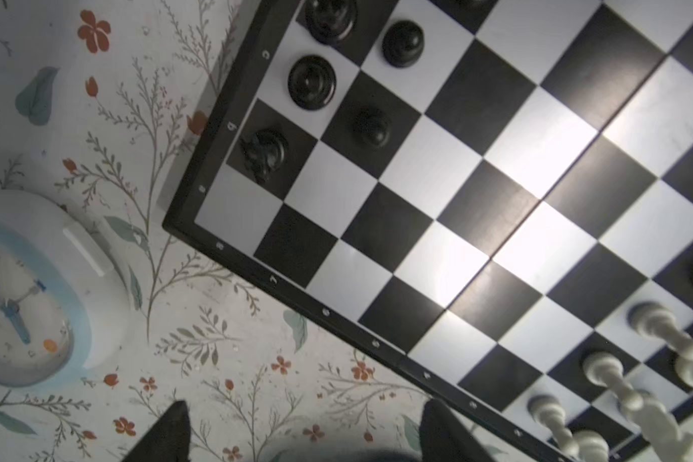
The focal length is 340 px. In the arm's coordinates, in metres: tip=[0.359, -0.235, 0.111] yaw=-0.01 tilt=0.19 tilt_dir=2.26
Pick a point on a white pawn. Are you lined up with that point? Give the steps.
White pawn: at (601, 367)
Spot straight below the gripper: (321, 279)
Error right in the picture ~ 0.137 m
Error up in the picture ~ -0.035 m
Picture right, in the arm's axes = (cos(yaw), sin(yaw)) = (cos(-0.01), sin(-0.01)) = (1.000, -0.010)
Picture up, in the arm's axes = (-sin(yaw), cos(yaw)) = (0.010, 1.000)
Move = error right * picture right + error up * picture up = 0.137 * (1.000, -0.010) + (-0.035) * (0.010, 1.000) = (0.137, -0.036) m
New position = tip + move = (0.359, -0.235) + (0.137, -0.036) = (0.496, -0.271) m
Distance to move = sqrt(0.137**2 + (-0.036)**2) = 0.142 m
Lined up (within 0.02 m)? 0.142 >= 0.02, so no
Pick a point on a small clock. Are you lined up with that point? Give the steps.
Small clock: at (17, 285)
Spot straight below the gripper: (321, 279)
Error right in the picture ~ -0.158 m
Error up in the picture ~ -0.005 m
Picture right, in the arm's axes = (cos(yaw), sin(yaw)) = (cos(-0.01), sin(-0.01)) = (1.000, -0.010)
Picture up, in the arm's axes = (-sin(yaw), cos(yaw)) = (0.010, 1.000)
Move = error right * picture right + error up * picture up = -0.158 * (1.000, -0.010) + (-0.005) * (0.010, 1.000) = (-0.158, -0.003) m
New position = tip + move = (0.359, -0.235) + (-0.158, -0.003) = (0.201, -0.238) m
Distance to move = sqrt((-0.158)**2 + (-0.003)**2) = 0.158 m
Lined up (within 0.02 m)? 0.158 >= 0.02, so no
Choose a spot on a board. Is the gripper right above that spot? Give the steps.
Board: at (577, 165)
Spot straight below the gripper: (321, 279)
Error right in the picture ~ 0.107 m
Error up in the picture ~ 0.056 m
Picture right, in the arm's axes = (cos(yaw), sin(yaw)) = (cos(-0.01), sin(-0.01)) = (1.000, -0.010)
Picture up, in the arm's axes = (-sin(yaw), cos(yaw)) = (0.010, 1.000)
Move = error right * picture right + error up * picture up = 0.107 * (1.000, -0.010) + 0.056 * (0.010, 1.000) = (0.108, 0.055) m
New position = tip + move = (0.359, -0.235) + (0.108, 0.055) = (0.467, -0.180) m
Distance to move = sqrt(0.108**2 + 0.055**2) = 0.121 m
Lined up (within 0.02 m)? 0.121 >= 0.02, so no
